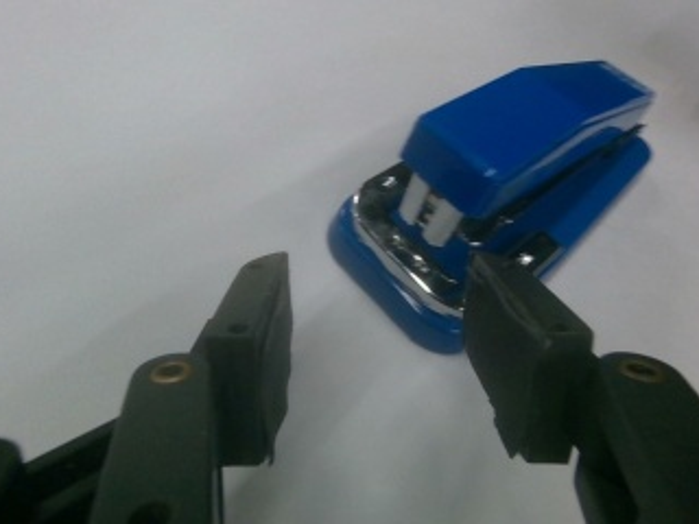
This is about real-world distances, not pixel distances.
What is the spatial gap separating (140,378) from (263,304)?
22mm

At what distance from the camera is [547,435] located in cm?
7.4

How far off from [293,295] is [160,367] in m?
0.067

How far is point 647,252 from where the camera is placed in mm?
172

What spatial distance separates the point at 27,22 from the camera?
173mm

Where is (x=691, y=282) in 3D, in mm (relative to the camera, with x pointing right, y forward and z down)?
(118, 168, 7)

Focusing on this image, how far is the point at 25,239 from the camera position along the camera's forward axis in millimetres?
125

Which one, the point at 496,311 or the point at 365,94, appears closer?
the point at 496,311

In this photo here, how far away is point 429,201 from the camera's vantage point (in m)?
0.116

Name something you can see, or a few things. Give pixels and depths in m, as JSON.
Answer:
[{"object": "stapler", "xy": [512, 164], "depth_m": 0.099}]

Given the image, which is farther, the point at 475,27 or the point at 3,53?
the point at 475,27

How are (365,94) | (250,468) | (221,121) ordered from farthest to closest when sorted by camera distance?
(365,94) → (221,121) → (250,468)

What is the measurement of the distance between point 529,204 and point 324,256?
6.2 cm

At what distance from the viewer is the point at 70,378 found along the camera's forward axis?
10.8 centimetres

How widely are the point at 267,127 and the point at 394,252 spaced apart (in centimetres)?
7.3

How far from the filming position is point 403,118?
18.6cm

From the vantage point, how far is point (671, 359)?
0.148 meters

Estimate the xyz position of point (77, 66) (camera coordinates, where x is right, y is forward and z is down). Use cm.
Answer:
(-9.7, 16.5, -7.0)
